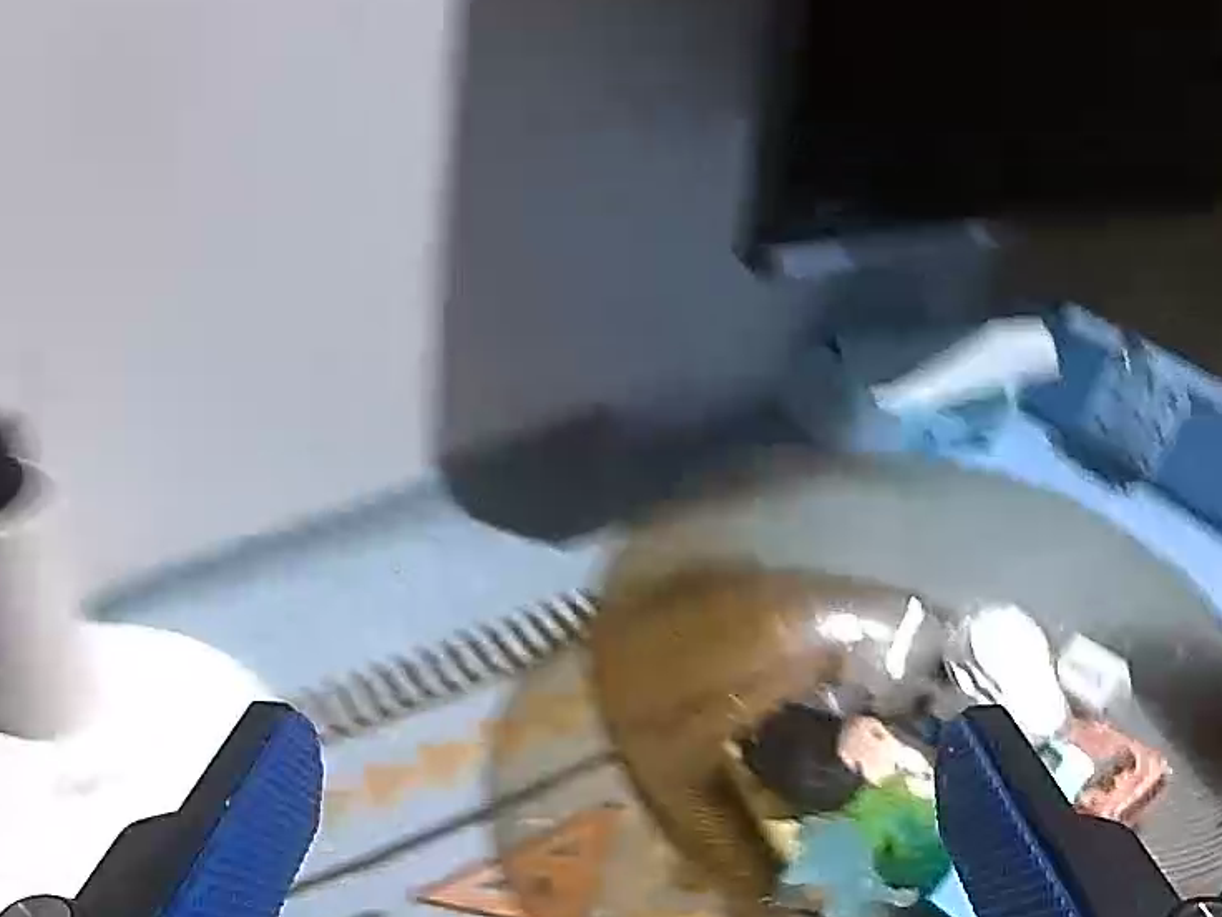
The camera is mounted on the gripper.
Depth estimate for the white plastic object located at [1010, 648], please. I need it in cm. 37.0
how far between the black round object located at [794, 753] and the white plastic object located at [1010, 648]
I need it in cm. 10.0
